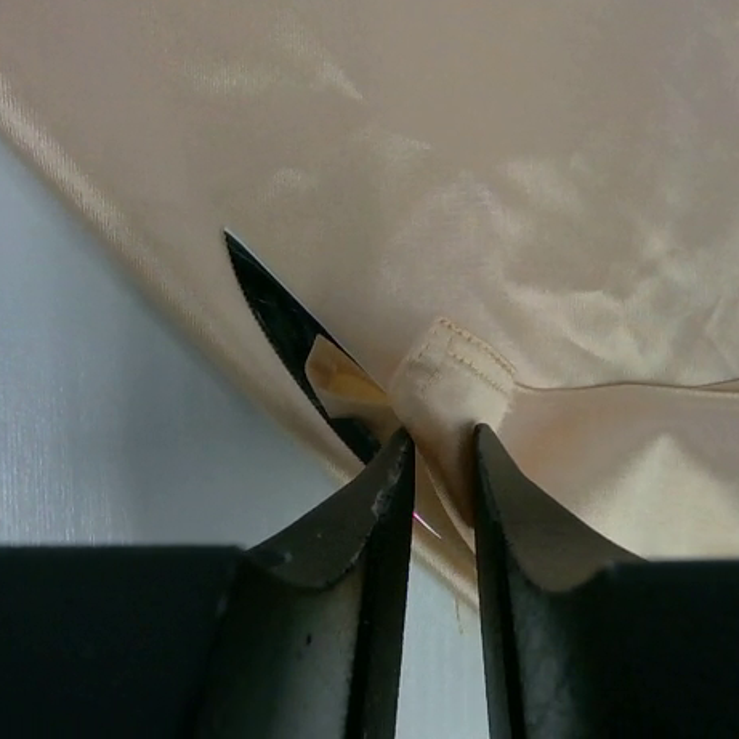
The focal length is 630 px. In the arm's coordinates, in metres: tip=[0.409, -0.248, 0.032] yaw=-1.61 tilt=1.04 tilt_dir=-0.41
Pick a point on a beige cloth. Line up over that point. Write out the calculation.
Beige cloth: at (585, 205)
Going straight down, the gripper lands at: (436, 435)
Gap right in the picture ≈ 0.064 m
Gap up in the picture ≈ 0.070 m
Picture right, in the arm's axes = (cos(yaw), sin(yaw)) = (cos(-1.61), sin(-1.61)) = (-0.039, -0.999)
Picture up, in the arm's axes = (-sin(yaw), cos(yaw)) = (0.999, -0.039)
Move = gap right * picture right + gap up * picture up = 0.064 * (-0.039, -0.999) + 0.070 * (0.999, -0.039) = (0.067, -0.067) m
New position = tip + move = (0.409, -0.248) + (0.067, -0.067) = (0.476, -0.315) m
Length of the move = sqrt(0.067^2 + (-0.067)^2) = 0.095 m
Lined up before moving (within 0.02 m)? 0.095 >= 0.02, so no
